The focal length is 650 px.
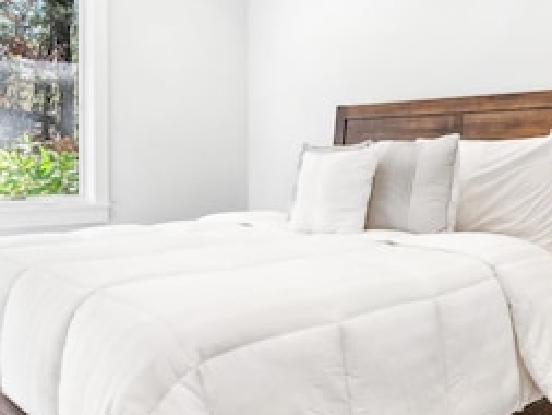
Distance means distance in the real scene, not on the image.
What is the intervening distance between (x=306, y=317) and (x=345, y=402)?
209 millimetres

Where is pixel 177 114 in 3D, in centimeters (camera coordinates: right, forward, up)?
(-65, 425, 62)

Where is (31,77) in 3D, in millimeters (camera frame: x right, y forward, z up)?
(-1431, 3716, 765)

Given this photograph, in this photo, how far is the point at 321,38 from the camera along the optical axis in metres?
4.05

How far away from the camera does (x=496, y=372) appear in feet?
6.41

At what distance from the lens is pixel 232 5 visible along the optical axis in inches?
177

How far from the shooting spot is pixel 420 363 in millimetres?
1732

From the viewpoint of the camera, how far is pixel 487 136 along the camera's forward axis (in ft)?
10.3

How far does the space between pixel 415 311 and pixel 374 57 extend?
2.30m

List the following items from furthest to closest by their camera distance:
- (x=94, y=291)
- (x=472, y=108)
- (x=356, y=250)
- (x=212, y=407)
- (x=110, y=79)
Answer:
(x=110, y=79), (x=472, y=108), (x=356, y=250), (x=94, y=291), (x=212, y=407)

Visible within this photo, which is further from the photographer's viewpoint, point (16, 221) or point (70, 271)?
point (16, 221)

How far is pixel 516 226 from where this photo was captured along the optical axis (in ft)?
8.65

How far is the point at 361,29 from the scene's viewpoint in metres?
3.81

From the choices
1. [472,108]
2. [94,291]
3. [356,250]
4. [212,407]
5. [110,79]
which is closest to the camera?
[212,407]

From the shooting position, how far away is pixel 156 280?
1.69 metres

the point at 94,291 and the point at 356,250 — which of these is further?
the point at 356,250

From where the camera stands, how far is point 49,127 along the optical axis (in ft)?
12.5

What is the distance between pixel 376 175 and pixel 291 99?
1642mm

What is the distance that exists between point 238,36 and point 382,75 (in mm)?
1293

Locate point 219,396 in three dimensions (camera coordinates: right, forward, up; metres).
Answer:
(-0.12, 1.35, -0.37)

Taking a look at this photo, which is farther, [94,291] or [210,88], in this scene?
[210,88]

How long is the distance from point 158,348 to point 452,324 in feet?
2.91

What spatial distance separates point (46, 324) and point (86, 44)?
267cm
